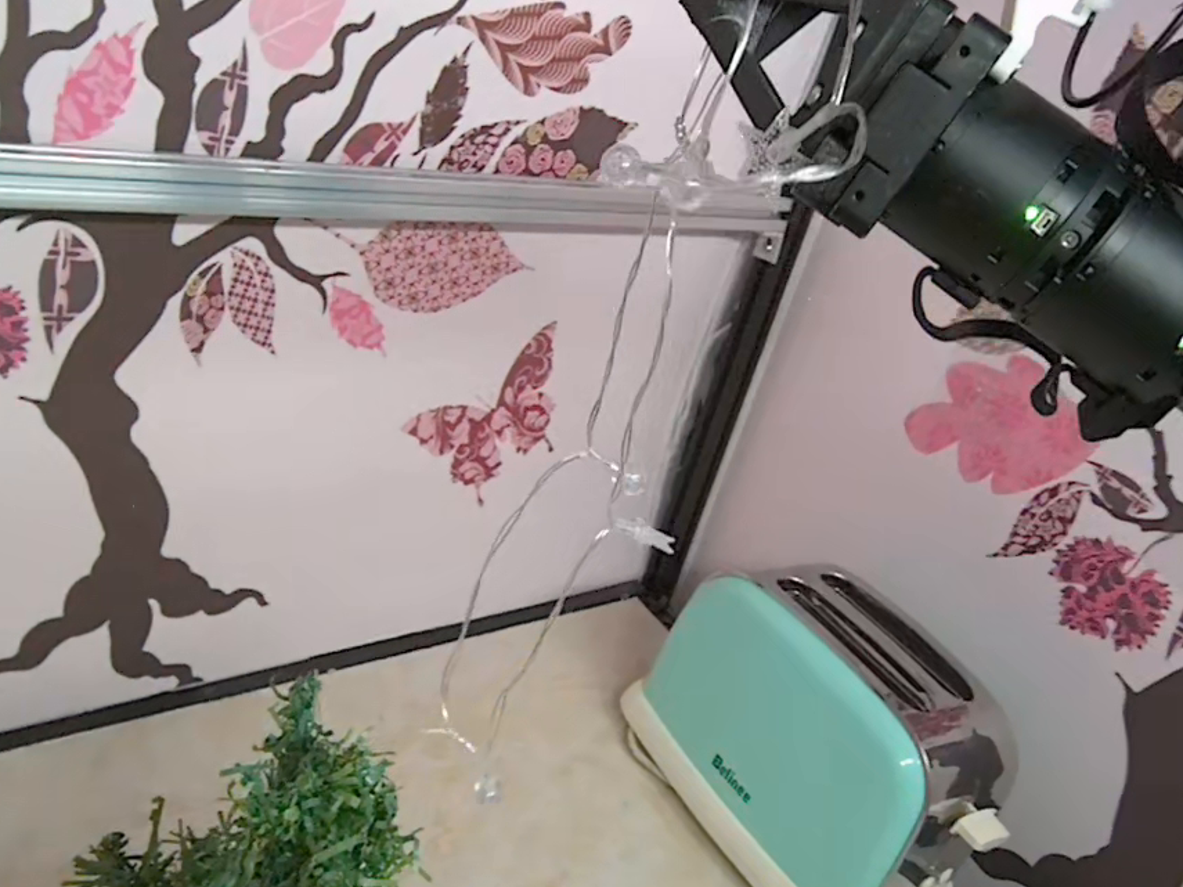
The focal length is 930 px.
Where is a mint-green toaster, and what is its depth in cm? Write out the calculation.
Position in the image: (823, 739)
Edges: (718, 841), (939, 647)
Size in pixels = √((939 - 718)² + (841 - 647)²) = 294 px
True size ≈ 23.4 cm
Depth = focal length · true size / size in pixels = 930 · 23.4 / 294 = 74.0 cm
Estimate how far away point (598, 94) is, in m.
0.771
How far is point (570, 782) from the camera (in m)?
0.817
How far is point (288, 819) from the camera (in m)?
0.251
